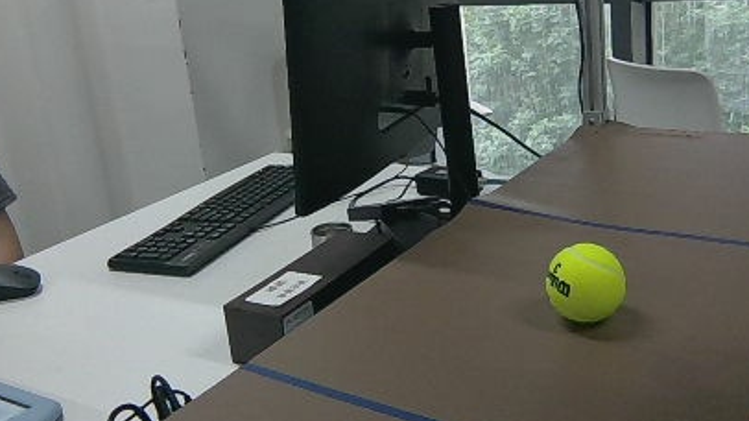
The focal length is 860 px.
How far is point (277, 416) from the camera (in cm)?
64.8
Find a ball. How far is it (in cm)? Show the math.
Pixel: (587, 276)
Endpoints: (546, 283), (626, 283)
Span in pixels = 626 − 546 = 80 px
Physical span ≈ 6.7 cm
Depth = focal length × physical span ÷ span in pixels = 860 × 6.7 ÷ 80 = 72.0 cm
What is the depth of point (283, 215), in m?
1.384
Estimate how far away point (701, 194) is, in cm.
101.6
